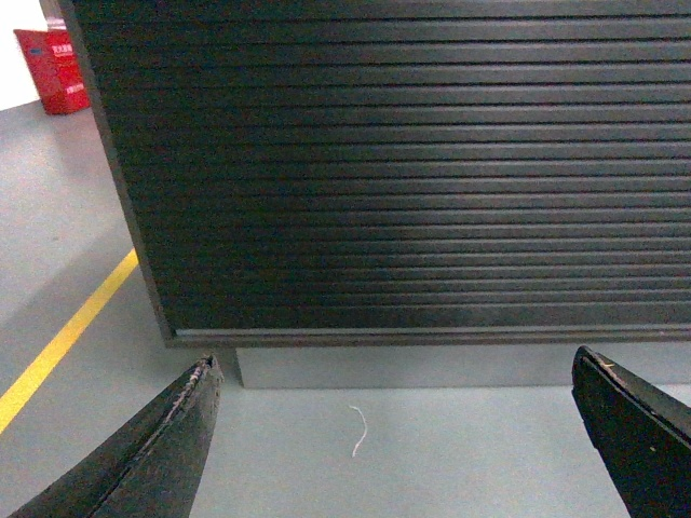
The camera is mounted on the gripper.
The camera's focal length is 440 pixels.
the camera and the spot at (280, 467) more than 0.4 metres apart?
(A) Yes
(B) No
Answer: A
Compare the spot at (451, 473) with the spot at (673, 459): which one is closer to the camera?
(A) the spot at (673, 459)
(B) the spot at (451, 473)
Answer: A
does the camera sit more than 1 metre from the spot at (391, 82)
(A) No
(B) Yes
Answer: A
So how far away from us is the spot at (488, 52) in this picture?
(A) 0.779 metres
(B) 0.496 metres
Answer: B
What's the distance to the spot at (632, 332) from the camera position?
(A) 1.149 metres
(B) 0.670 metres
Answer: B
